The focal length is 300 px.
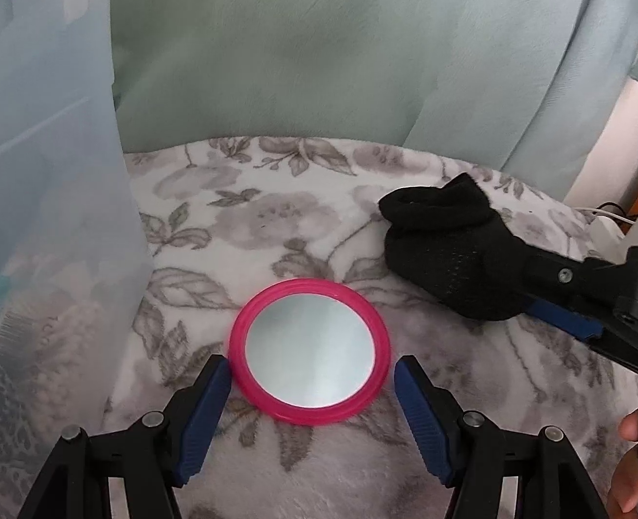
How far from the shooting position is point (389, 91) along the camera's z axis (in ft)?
0.81

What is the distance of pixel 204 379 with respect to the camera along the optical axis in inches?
3.65

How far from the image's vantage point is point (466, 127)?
25.2 centimetres

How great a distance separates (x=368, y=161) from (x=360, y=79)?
0.266 ft

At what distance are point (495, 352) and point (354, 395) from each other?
89 mm

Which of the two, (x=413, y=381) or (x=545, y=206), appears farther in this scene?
(x=545, y=206)

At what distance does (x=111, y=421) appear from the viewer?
10.1 cm

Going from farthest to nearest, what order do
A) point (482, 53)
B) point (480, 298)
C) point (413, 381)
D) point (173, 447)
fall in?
1. point (482, 53)
2. point (480, 298)
3. point (413, 381)
4. point (173, 447)

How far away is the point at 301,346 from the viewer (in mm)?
133

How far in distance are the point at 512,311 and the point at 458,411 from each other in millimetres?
80

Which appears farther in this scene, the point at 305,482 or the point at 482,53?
the point at 482,53

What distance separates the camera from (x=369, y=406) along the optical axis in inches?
4.79

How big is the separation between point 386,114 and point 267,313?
0.23 m

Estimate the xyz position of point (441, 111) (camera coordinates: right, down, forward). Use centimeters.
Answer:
(11.5, -14.0, 24.1)

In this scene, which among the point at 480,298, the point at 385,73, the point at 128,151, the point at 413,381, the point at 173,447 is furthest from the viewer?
the point at 128,151

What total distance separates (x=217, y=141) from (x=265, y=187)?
10.1 centimetres

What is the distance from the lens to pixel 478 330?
0.15 m

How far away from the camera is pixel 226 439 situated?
106mm

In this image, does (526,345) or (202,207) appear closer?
(526,345)

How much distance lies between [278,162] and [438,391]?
231 mm

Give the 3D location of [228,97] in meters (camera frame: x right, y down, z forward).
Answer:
(-0.085, -0.157, 0.248)

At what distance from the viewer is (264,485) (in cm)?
9.4

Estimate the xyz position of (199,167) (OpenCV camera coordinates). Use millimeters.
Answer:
(-109, -86, 251)
